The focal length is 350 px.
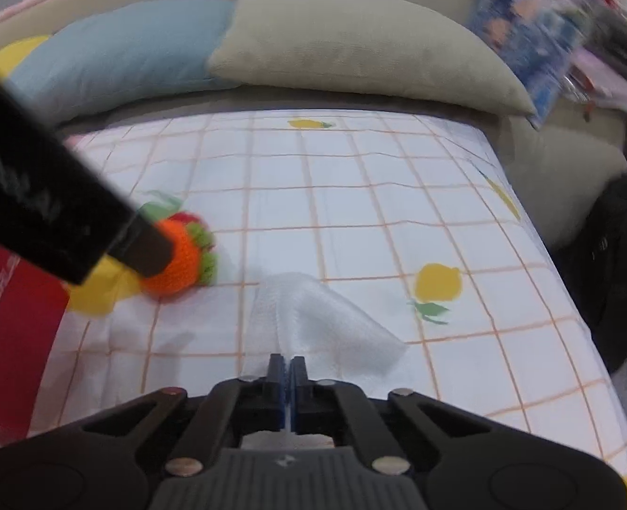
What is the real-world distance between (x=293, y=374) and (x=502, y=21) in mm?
744

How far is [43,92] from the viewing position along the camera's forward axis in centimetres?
35.5

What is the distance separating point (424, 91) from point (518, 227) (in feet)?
0.818

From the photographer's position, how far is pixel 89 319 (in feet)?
0.595

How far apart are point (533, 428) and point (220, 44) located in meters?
0.499

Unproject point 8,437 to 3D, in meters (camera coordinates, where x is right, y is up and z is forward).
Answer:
(-0.153, -0.090, 0.109)

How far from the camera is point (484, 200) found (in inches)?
11.13

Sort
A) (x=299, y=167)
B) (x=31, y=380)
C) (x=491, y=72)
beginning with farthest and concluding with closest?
1. (x=491, y=72)
2. (x=299, y=167)
3. (x=31, y=380)

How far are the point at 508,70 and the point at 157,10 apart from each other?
58.6 cm

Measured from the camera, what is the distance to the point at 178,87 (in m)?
0.414

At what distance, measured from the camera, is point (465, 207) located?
10.80 inches

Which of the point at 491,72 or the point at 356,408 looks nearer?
the point at 356,408

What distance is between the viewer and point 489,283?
0.216 meters

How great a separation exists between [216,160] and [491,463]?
307mm

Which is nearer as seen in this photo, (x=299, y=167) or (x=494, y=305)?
(x=494, y=305)

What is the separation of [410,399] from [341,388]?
21mm

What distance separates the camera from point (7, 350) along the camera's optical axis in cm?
12.3

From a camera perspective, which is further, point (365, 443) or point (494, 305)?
point (494, 305)

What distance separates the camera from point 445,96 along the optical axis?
16.63 inches

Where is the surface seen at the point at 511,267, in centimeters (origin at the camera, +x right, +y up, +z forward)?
(14.3, -0.7, 22.6)

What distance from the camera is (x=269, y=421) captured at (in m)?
0.089

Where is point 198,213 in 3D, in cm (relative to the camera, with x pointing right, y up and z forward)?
(-8.5, 3.2, 25.2)

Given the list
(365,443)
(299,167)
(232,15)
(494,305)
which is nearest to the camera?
(365,443)
